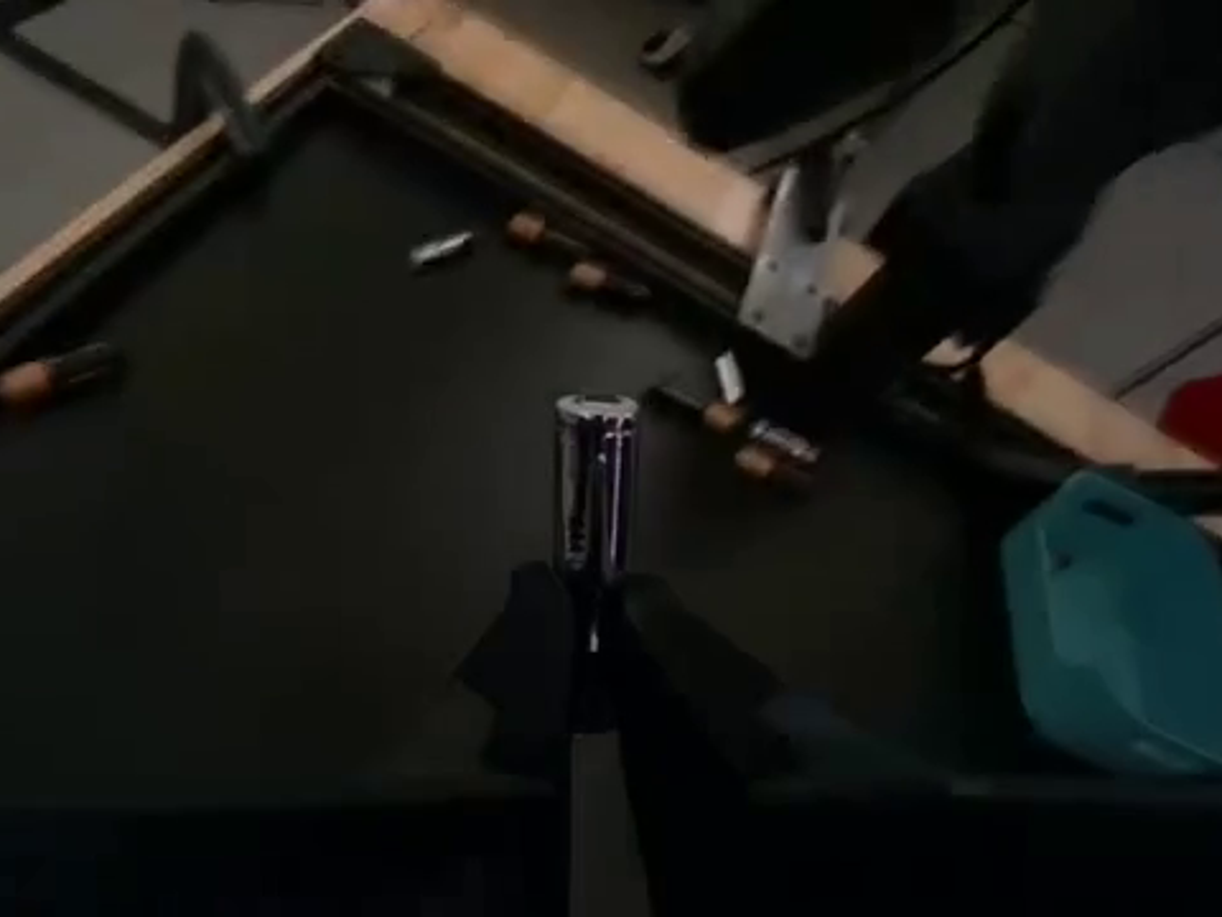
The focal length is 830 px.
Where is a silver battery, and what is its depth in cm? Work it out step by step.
Pixel: (596, 419)
Edges: (596, 396), (596, 587)
Size in the image = 587 - 396 = 191 px
Real size ≈ 2.4 cm
Depth = focal length × real size / size in the image = 830 × 2.4 / 191 = 10.4 cm
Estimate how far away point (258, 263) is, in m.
0.418
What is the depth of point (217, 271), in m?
0.407
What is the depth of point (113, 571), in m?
0.316
